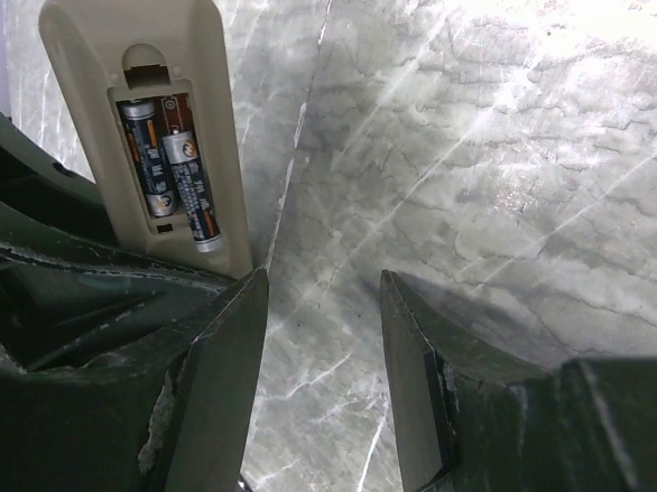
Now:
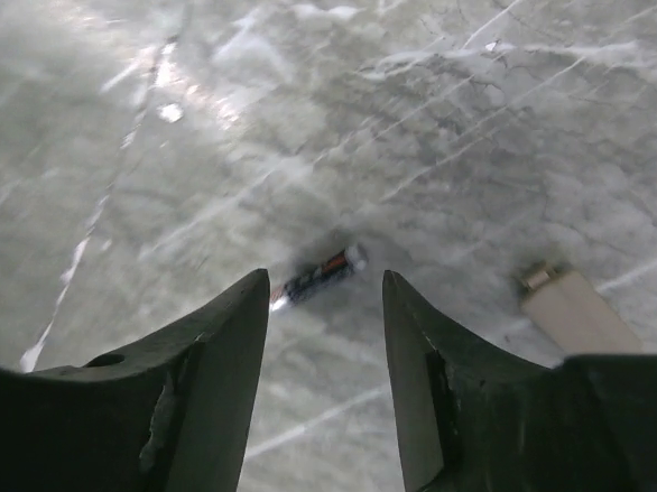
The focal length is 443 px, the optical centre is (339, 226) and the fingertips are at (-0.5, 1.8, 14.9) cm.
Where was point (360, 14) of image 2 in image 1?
out of view
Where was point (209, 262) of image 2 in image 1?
[392, 158]
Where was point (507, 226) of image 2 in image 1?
out of view
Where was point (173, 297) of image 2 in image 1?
[360, 214]
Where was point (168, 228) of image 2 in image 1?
[354, 123]
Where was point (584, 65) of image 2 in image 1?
out of view
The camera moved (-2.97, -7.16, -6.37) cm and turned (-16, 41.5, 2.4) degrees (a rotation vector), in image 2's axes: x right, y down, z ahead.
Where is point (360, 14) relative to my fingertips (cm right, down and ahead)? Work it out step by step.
In image 1: out of view, so can't triangulate
Estimated depth ~ 13.1 cm
Right of the camera = (x - centre x) * depth / focal length = (360 - 339) * 13.1 / 443 = 0.6 cm
Down from the camera = (y - centre y) * depth / focal length = (14 - 226) * 13.1 / 443 = -6.3 cm
From the fingertips = (right, down, depth) - fingertips = (0.6, -6.3, 13.1) - (-0.5, 1.8, 14.9) = (1.1, -8.1, -1.8) cm
If I closed now, would that point be between the fingertips? no
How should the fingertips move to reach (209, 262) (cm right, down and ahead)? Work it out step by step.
In image 1: (392, 158)
Lens distortion: small
Without the rotation = (392, 158) rotated by (16, -41.5, -2.4) degrees = (8, -11)
Disparity in y = -11 - 262 = -273 px
Pixels from centre = -11 - 226 = -237 px
Depth = (focal length * move down - pixels from centre * move ahead) / disparity = (443 * (-7.16) - (-237) * (-6.37)) / (-273) = (-3171.88 - 1509.69) / (-273) = -4681.57 / (-273) = 17.1 cm
Right of the camera = (x - centre x) * depth / focal length = (209 - 339) * 17.1 / 443 = -5.0 cm
Down from the camera = (y - centre y) * depth / focal length = (262 - 226) * 17.1 / 443 = 1.4 cm
From the fingertips = (right, down, depth) - fingertips = (-5.0, 1.4, 17.1) - (-0.5, 1.8, 14.9) = (-4.5, -0.4, 2.2) cm
If I closed now, would that point be between the fingertips? no
